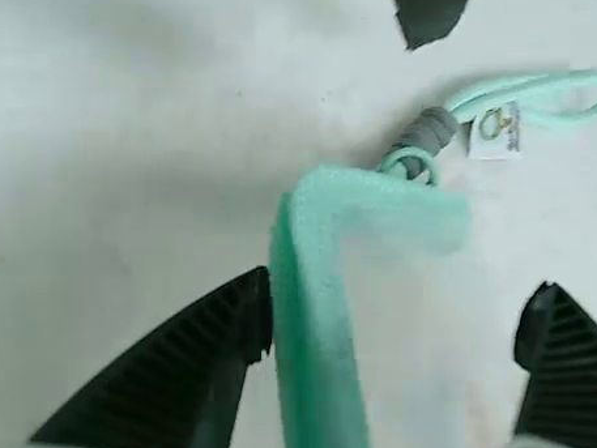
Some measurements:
how far is it the surface at (81, 114) to the surface at (435, 406)
Measure in millimeters.
Answer: About 166 mm.
Which one's nearer, the surface at (81, 114) or the surface at (382, 46)?
Answer: The surface at (81, 114).
Taking 300 mm as the threshold, is the surface at (1, 291) beyond it from the camera? Return a boolean.
Answer: False
The surface at (566, 267) — depth? Measure in millimeters.
Answer: About 266 mm.
What distance is there between the surface at (566, 267) and the surface at (350, 90)? Measure in millimeters.
Answer: About 127 mm.
I want to know how far the surface at (350, 90) is from the camera. Measure in millimeters.
Answer: About 244 mm.
Give me the range from the camera to the surface at (1, 67). Measure in millimeters.
Answer: About 195 mm.
